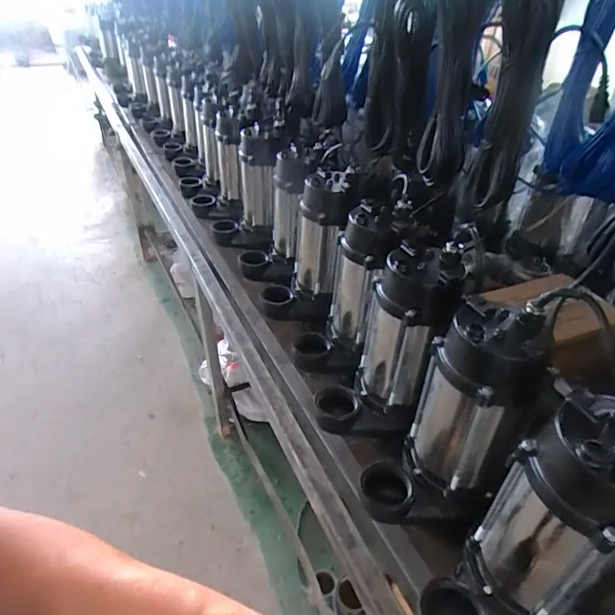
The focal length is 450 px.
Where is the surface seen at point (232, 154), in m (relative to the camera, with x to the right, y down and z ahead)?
(-0.210, -0.429, 1.274)

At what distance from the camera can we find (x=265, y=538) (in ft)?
4.955

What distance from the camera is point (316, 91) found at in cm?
130.9

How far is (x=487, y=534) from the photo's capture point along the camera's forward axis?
538 millimetres

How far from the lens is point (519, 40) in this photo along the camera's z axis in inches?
25.69

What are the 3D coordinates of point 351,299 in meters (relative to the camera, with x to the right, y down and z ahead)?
(0.082, -0.016, 0.850)

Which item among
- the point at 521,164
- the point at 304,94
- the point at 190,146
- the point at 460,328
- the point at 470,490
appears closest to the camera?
the point at 460,328

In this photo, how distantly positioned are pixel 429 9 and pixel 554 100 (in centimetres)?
45.0

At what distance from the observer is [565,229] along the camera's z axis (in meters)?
1.147

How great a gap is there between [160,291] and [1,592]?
244.4cm

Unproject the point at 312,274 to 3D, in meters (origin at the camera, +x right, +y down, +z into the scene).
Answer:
(0.010, -0.070, 0.963)

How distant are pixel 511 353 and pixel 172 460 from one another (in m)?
1.786

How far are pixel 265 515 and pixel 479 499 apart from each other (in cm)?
111.1

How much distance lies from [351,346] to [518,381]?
15.45 inches

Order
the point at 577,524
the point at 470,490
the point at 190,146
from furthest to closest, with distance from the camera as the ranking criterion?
the point at 190,146 → the point at 470,490 → the point at 577,524

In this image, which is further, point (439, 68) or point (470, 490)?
point (439, 68)

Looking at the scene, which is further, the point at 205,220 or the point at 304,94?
the point at 205,220

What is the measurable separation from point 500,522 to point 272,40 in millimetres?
1432

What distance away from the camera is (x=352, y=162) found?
0.897 metres

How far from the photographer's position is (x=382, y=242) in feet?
2.343

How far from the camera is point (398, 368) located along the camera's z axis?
708mm

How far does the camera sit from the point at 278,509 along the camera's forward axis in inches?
59.53

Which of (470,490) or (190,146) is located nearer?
(470,490)
